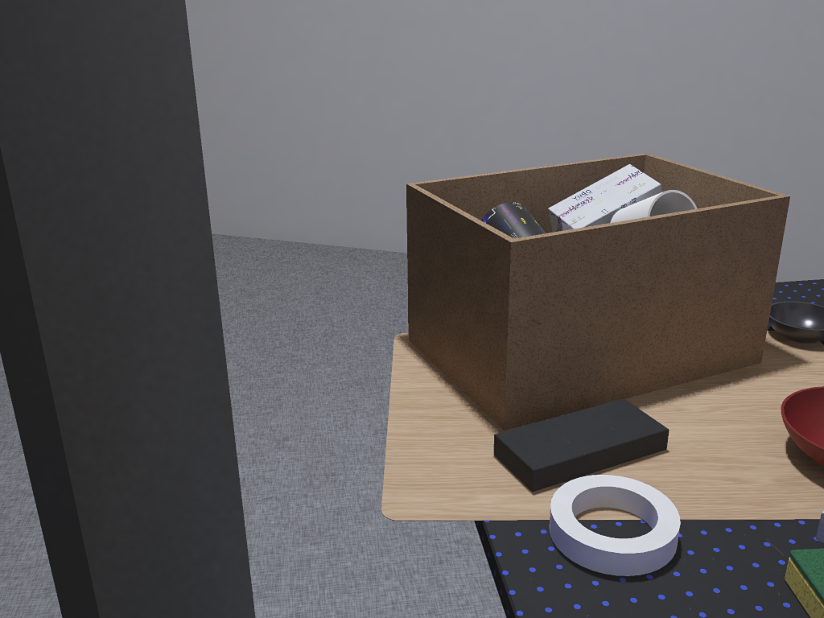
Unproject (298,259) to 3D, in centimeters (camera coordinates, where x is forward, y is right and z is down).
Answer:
(412.1, -56.6, -24.8)

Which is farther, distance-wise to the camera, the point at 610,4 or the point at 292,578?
the point at 610,4

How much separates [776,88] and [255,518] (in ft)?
8.769

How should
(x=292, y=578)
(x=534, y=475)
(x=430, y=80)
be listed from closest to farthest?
(x=534, y=475)
(x=292, y=578)
(x=430, y=80)

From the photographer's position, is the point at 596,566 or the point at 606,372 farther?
the point at 606,372

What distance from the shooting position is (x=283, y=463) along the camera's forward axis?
2459mm

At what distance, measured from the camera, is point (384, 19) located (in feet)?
12.387

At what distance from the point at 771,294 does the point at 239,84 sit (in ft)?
11.670

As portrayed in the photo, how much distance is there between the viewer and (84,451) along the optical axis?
1.515 feet

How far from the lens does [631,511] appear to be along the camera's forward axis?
0.776 meters

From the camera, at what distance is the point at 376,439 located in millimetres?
2576

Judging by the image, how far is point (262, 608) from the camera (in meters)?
1.913

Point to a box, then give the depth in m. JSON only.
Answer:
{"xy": [579, 443], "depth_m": 0.840}

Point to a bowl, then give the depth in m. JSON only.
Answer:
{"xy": [798, 319], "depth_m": 1.153}

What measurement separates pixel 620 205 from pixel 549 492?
1.354 feet

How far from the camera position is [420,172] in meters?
4.003

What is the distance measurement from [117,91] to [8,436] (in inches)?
92.27

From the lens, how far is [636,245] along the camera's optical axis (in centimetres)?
89.8

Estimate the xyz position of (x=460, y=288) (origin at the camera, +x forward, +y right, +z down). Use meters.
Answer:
(0.953, 0.056, -0.024)
